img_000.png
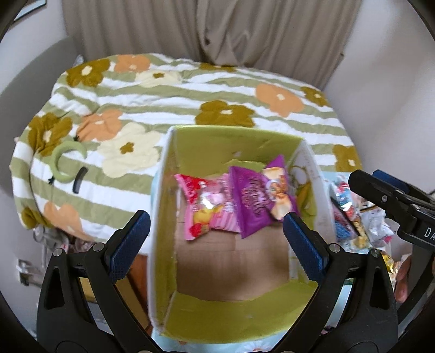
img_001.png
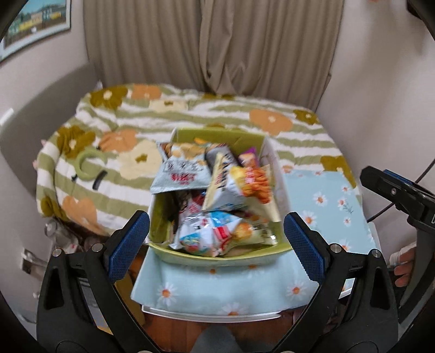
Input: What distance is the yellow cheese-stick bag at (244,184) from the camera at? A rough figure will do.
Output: It's 0.25 m away.
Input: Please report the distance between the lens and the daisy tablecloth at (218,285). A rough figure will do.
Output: The depth is 0.28 m.
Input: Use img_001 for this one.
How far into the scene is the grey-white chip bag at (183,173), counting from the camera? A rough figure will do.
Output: About 0.29 m from the camera.
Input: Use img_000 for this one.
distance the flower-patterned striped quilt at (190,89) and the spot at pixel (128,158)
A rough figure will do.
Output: Around 0.47 m, point to point.
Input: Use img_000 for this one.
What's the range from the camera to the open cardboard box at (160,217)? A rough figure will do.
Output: Maybe 0.20 m.
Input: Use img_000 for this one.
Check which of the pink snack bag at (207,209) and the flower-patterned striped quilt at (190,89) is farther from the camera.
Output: The flower-patterned striped quilt, it's more distant.
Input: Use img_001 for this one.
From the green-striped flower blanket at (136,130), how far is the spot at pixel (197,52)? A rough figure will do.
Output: Somewhere around 0.77 m.
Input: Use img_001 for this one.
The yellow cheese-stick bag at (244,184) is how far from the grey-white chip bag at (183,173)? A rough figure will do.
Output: Around 0.11 m.
